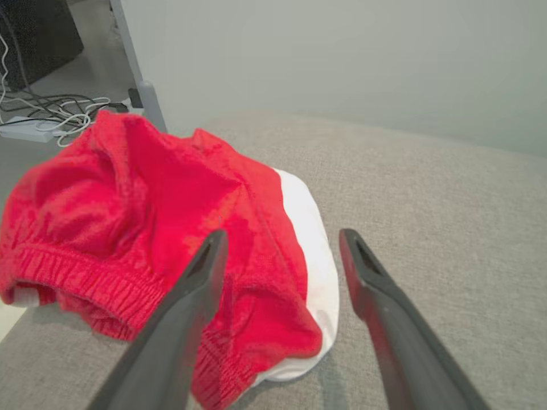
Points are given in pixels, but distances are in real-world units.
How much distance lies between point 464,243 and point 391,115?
1.528 ft

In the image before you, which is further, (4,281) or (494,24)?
(494,24)

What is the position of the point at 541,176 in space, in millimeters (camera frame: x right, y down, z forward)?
(263, -27, 254)

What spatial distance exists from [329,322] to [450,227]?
0.129 m

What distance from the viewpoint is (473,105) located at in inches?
20.45

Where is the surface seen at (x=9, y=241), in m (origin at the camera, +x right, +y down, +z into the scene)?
(-0.119, 0.017, 0.131)

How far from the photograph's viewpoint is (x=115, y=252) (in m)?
0.127

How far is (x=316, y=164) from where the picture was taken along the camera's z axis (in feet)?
0.867

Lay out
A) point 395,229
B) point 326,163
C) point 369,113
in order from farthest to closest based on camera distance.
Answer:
1. point 369,113
2. point 326,163
3. point 395,229

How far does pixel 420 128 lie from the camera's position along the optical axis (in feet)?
1.919

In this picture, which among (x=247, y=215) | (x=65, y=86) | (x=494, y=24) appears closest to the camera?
(x=247, y=215)

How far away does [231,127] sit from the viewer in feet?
1.056

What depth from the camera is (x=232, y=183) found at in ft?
0.446

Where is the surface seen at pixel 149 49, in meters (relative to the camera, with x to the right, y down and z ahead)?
(-0.286, -0.359, 0.653)

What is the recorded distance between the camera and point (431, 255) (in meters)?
0.187

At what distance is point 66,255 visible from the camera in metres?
0.122

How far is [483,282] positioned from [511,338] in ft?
0.116

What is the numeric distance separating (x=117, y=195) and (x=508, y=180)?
31.4 centimetres

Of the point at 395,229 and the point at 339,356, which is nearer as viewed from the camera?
the point at 339,356

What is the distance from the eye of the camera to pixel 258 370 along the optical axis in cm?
11.4

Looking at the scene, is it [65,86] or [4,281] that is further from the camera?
[65,86]

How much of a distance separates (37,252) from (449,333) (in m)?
0.207

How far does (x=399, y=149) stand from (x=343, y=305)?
193 millimetres
